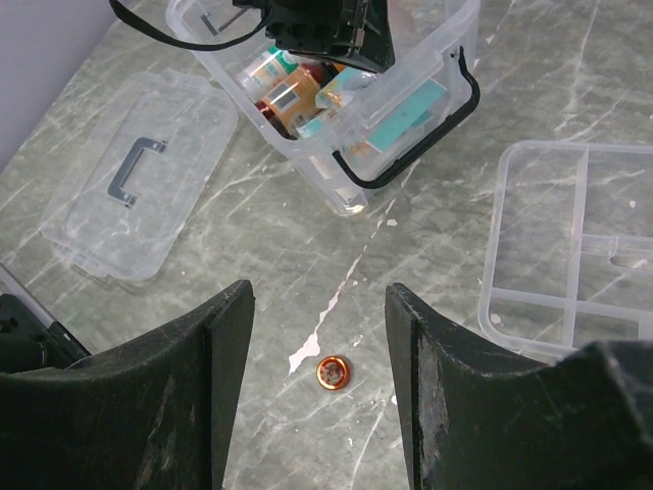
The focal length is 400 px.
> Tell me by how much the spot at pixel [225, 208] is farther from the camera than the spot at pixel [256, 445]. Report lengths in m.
From the viewpoint, the spot at pixel [225, 208] is farther than the spot at pixel [256, 445] by approximately 0.083 meters.
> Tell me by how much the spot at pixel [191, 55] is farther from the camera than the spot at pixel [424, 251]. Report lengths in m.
From the viewpoint, the spot at pixel [191, 55] is farther than the spot at pixel [424, 251] by approximately 0.164 meters.
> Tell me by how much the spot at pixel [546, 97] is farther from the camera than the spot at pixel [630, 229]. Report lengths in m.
From the viewpoint, the spot at pixel [546, 97] is farther than the spot at pixel [630, 229] by approximately 0.051 meters.
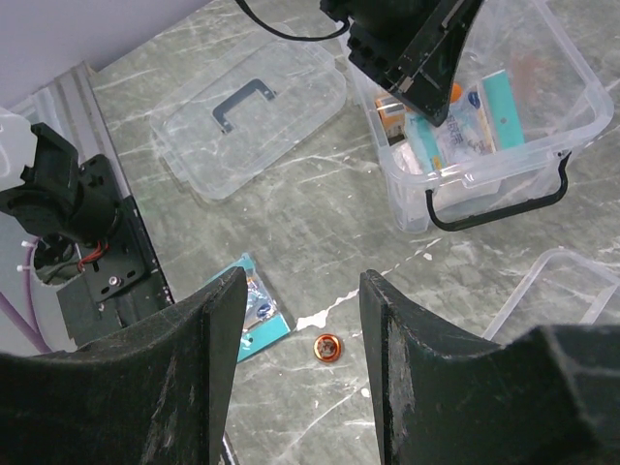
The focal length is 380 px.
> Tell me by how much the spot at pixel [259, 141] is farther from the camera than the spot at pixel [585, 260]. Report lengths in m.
From the viewpoint, the spot at pixel [259, 141] is farther than the spot at pixel [585, 260] by approximately 0.124 meters.
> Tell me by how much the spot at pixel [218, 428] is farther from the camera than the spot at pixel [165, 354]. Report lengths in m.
From the viewpoint, the spot at pixel [218, 428] is farther than the spot at pixel [165, 354] by approximately 0.037 meters.
